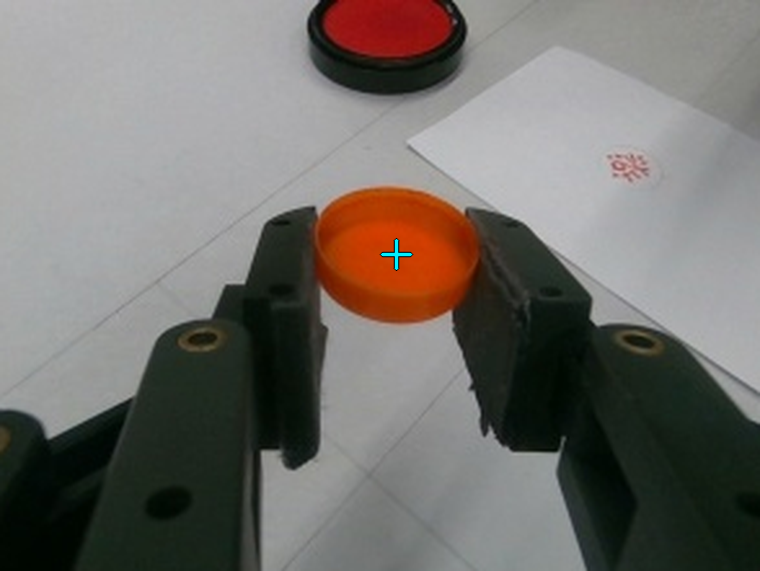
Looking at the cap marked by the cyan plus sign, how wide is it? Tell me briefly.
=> Somewhere near 2.5 centimeters.
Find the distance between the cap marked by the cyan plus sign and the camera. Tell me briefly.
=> Maybe 8.6 centimeters.
